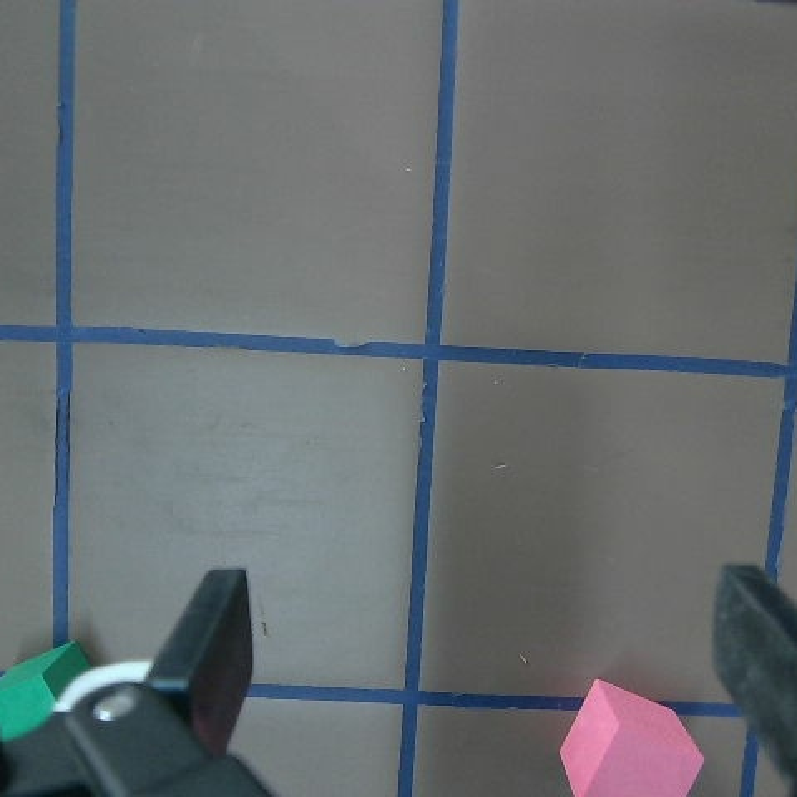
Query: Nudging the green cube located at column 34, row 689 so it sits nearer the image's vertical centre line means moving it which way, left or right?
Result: Right.
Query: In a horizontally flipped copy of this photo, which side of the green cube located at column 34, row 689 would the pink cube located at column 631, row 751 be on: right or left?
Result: Left.
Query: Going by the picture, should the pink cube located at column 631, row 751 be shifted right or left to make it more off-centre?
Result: Right.
